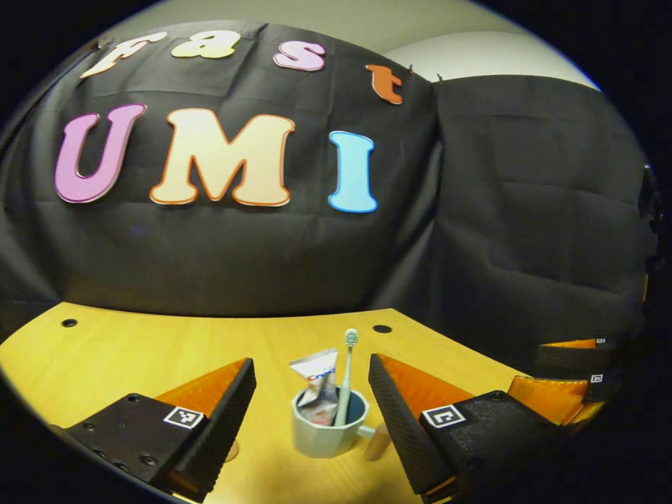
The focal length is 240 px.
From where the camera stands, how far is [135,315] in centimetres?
40.7

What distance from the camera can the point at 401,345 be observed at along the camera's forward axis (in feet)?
1.590

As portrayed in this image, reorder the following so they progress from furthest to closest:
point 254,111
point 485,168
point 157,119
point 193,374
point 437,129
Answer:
point 437,129, point 485,168, point 254,111, point 157,119, point 193,374

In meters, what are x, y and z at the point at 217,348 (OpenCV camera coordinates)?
(-0.232, 0.218, 0.390)

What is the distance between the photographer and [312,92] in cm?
57.7

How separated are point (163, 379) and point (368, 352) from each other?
0.409 metres

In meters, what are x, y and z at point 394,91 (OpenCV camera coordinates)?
(0.250, -0.720, 0.704)

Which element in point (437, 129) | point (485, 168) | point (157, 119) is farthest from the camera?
point (437, 129)

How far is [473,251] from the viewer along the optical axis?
714mm

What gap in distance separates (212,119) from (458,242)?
2.872 ft

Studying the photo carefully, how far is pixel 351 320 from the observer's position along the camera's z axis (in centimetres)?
63.9

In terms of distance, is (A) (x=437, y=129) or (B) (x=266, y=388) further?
(A) (x=437, y=129)

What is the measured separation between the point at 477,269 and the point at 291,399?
714mm

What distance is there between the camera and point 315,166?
24.21 inches

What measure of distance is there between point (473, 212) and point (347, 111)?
1.845 ft

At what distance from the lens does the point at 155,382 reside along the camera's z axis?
0.749ft

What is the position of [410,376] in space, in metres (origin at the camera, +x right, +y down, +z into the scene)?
(0.044, 0.079, 0.113)

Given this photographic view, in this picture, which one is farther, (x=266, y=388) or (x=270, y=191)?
(x=270, y=191)

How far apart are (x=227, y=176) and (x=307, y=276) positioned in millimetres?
365

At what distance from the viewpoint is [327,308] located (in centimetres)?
68.2

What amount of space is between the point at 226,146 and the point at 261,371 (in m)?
0.572

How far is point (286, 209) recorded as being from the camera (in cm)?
58.5
